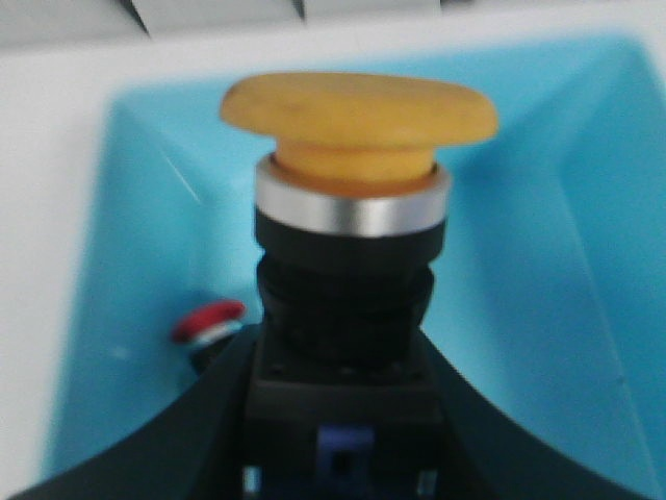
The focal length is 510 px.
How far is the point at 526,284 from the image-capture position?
28.1cm

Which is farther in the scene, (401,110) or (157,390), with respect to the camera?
(157,390)

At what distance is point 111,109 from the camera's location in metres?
0.23

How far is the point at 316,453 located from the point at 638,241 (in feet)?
0.71

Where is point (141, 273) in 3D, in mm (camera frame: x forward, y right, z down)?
(231, -85, 16)

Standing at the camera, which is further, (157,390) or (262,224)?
(157,390)

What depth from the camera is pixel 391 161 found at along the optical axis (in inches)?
3.18

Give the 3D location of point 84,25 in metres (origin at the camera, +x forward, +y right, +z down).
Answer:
(0.377, -0.179, -0.155)

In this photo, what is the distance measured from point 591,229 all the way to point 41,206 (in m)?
0.33

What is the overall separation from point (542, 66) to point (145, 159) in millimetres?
190

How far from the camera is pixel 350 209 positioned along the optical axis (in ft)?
0.26

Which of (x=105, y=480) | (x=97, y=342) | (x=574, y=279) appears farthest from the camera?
(x=574, y=279)

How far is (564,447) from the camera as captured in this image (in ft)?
0.80

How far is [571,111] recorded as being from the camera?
26.7 cm

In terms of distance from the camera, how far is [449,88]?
90mm

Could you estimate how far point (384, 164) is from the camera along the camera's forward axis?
0.264 feet

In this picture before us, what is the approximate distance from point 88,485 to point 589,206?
27.8cm

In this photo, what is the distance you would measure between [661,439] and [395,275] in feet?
0.70

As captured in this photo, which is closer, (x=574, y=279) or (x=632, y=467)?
(x=632, y=467)

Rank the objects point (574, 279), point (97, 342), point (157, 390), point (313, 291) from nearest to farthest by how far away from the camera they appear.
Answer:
point (313, 291), point (97, 342), point (157, 390), point (574, 279)

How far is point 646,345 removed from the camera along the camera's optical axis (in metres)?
0.24

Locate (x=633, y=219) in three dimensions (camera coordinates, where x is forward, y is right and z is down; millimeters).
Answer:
(241, 142, -9)
